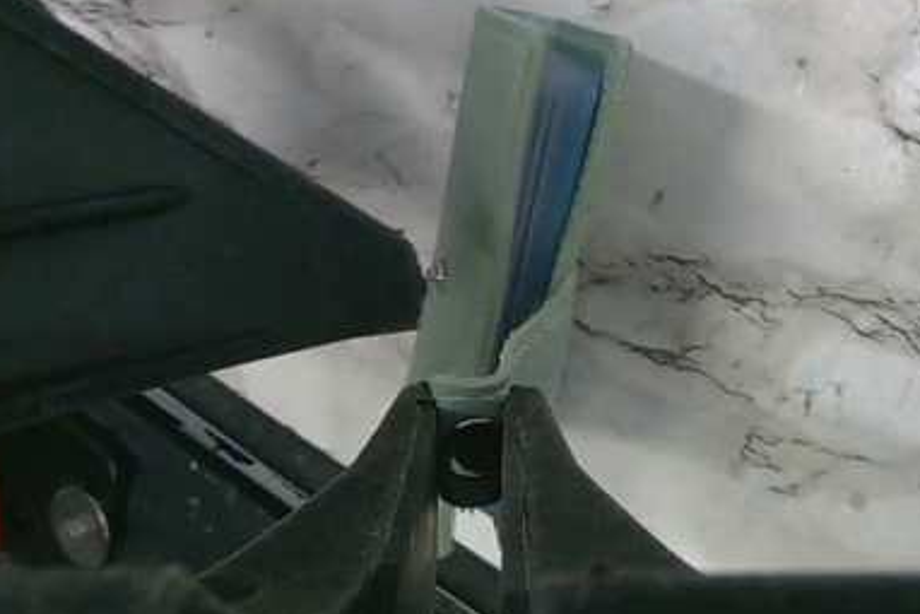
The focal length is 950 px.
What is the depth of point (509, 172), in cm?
17.3
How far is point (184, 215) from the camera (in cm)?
12.5
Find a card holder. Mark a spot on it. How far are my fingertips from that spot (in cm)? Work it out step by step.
Where the fingertips would meet: at (483, 412), depth ~ 14.9 cm
Card holder: at (519, 186), depth ~ 17.0 cm
Forward = object depth - fingertip depth = 17.0 - 14.9 = 2.1 cm
Right of the fingertips ~ 0.6 cm
Down from the fingertips ~ -3.8 cm
Distance = sqrt(forward**2 + right**2 + down**2) = sqrt(2.1**2 + 0.6**2 + (-3.8)**2) = 4.4 cm
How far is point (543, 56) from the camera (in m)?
0.180
